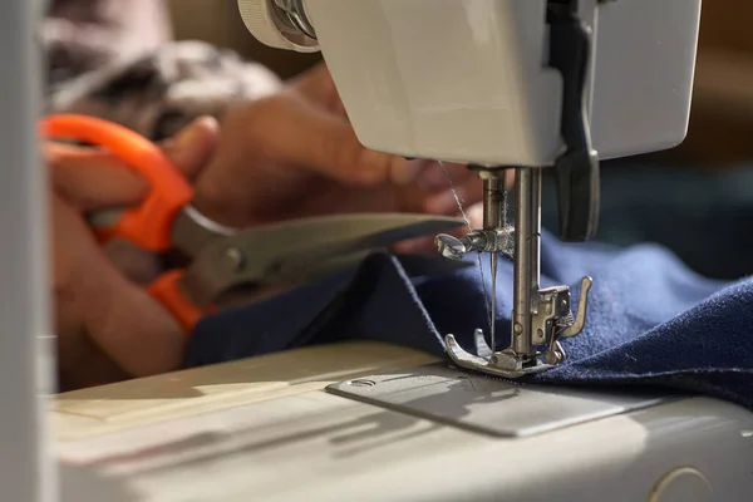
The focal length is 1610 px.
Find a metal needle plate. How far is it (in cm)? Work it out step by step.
Pixel: (490, 402)
Endpoints: (326, 389), (675, 397)
Size in pixels = sqrt((675 - 326)**2 + (397 - 389)**2) = 349 px
Physical size ~ 10.2 cm
Distance from the camera = focal length * physical size / size in pixels = 1610 * 10.2 / 349 = 47.1 cm
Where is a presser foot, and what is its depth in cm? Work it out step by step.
Pixel: (544, 336)
Endpoints: (463, 368), (586, 306)
Size in pixels = sqrt((586 - 463)**2 + (368 - 306)**2) = 138 px
Physical size ~ 4.1 cm
Distance from the camera = focal length * physical size / size in pixels = 1610 * 4.1 / 138 = 47.8 cm
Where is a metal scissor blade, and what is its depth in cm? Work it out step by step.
Pixel: (299, 249)
Endpoints: (186, 276), (462, 221)
Size in pixels = sqrt((462 - 186)**2 + (276 - 221)**2) = 281 px
Physical size ~ 10.3 cm
Distance from the camera = focal length * physical size / size in pixels = 1610 * 10.3 / 281 = 59.0 cm
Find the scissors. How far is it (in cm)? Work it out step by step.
Pixel: (222, 242)
Endpoints: (42, 133), (459, 224)
Size in pixels = sqrt((459 - 42)**2 + (224 - 133)**2) = 427 px
Physical size ~ 15.9 cm
Distance from the camera = focal length * physical size / size in pixels = 1610 * 15.9 / 427 = 60.0 cm
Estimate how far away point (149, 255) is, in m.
0.629
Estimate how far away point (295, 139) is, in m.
0.626
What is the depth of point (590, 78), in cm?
45.4
